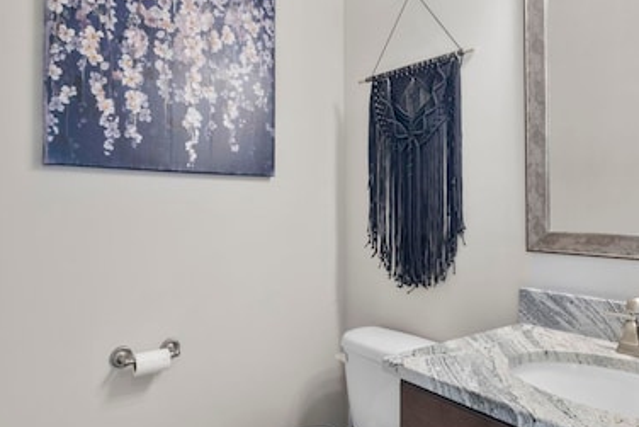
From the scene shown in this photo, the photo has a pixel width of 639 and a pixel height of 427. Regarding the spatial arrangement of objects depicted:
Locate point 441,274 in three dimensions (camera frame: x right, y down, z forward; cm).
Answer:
(42, 21, 155)

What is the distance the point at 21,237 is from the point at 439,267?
50.2 inches

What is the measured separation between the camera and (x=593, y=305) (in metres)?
1.11

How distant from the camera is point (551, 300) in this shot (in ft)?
3.96

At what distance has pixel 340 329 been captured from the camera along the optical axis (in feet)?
6.62

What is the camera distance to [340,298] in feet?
6.63

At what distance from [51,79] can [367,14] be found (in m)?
1.17

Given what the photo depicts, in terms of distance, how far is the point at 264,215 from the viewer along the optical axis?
1809 mm

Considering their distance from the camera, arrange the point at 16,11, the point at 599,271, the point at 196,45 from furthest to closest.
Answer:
the point at 196,45 > the point at 16,11 > the point at 599,271

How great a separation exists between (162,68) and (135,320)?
0.82 m

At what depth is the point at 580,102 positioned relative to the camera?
1.20m

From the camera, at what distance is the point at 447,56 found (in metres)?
1.53

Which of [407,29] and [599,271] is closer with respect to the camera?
[599,271]

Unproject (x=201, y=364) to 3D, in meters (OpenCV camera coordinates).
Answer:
(-0.41, 0.54, 1.66)

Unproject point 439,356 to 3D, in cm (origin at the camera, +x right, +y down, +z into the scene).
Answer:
(27, 32, 101)

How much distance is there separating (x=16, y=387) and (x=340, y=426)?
4.01ft

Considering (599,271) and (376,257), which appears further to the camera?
(376,257)

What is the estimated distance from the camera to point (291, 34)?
190 cm

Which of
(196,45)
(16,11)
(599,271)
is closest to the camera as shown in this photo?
(599,271)

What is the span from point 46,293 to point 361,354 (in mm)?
990

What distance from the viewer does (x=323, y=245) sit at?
1.96 meters

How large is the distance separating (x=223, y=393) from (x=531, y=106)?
141 cm
